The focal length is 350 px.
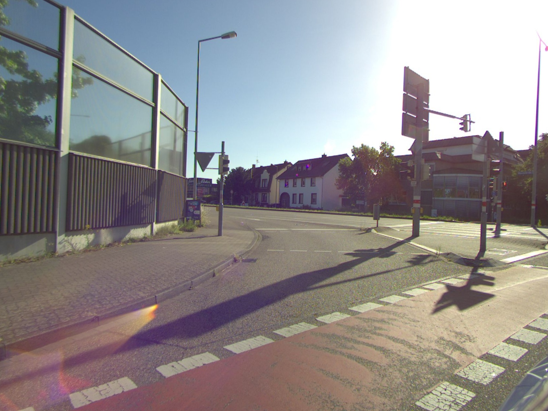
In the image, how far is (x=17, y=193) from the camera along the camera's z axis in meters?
6.66

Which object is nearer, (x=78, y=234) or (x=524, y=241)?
(x=78, y=234)

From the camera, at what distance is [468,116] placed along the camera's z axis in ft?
59.2

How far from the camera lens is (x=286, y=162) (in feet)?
259

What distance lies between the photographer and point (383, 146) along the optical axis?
53093 millimetres

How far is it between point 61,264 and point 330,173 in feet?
187

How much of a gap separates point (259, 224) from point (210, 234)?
614 cm

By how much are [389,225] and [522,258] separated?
32.5 feet

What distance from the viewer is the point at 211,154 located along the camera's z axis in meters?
13.2

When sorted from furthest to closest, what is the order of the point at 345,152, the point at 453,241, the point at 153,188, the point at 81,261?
the point at 345,152, the point at 453,241, the point at 153,188, the point at 81,261

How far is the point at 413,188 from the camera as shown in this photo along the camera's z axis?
178 ft

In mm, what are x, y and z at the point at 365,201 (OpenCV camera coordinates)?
(15499, -666, 59381)

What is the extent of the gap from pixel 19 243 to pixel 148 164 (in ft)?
16.2

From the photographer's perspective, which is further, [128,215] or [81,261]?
[128,215]

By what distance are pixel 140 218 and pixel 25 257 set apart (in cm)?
386

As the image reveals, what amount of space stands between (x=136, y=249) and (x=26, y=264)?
2460mm

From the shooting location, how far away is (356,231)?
1561 cm

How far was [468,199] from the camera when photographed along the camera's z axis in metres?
48.9

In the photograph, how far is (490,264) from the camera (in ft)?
27.7

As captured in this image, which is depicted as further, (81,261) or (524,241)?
(524,241)

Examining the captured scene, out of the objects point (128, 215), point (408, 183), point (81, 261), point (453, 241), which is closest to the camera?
point (81, 261)

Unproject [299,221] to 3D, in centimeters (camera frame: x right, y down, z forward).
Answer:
(153, 93, 2124)

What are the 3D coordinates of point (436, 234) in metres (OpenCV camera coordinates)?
(6.68, 1.17, 14.57)
